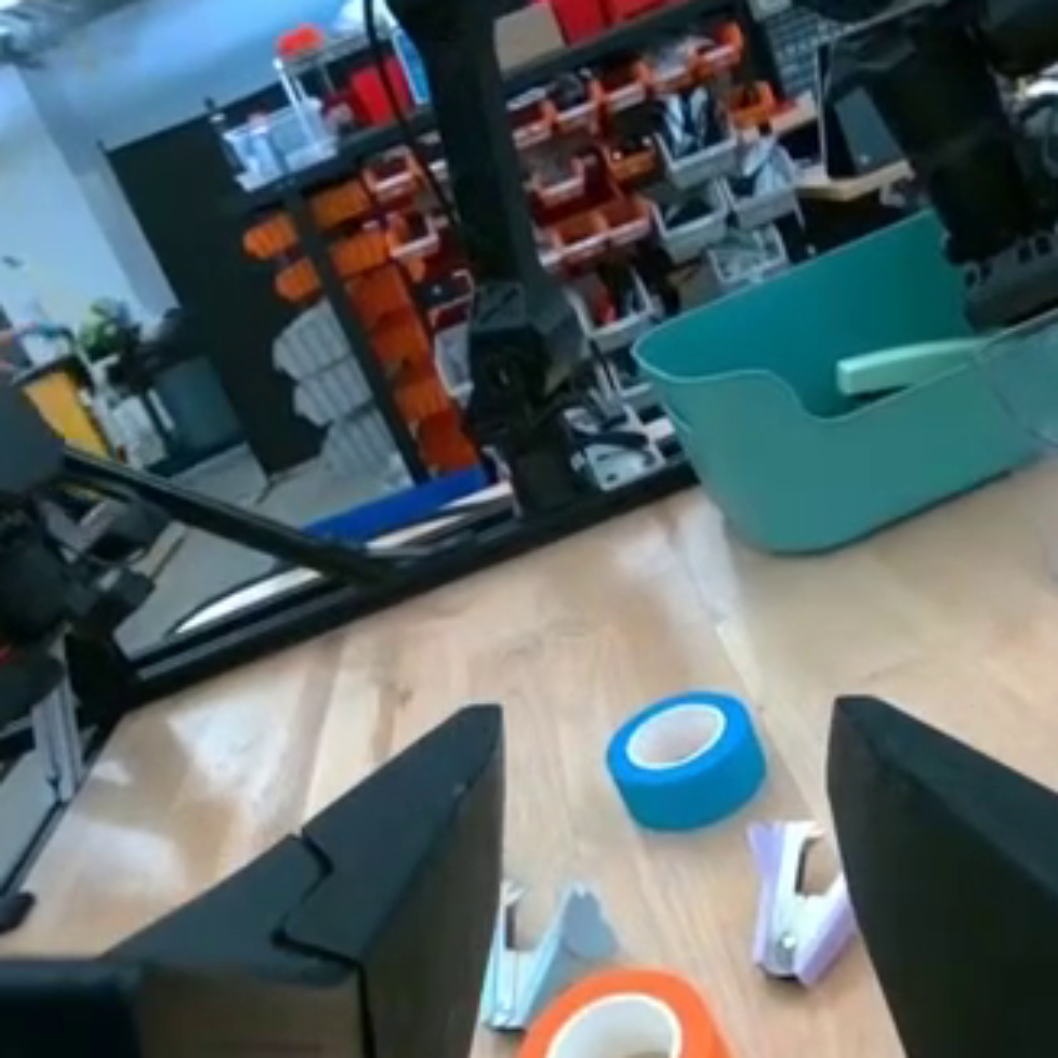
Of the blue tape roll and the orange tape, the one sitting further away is the blue tape roll.
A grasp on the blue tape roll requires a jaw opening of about 2 inches.
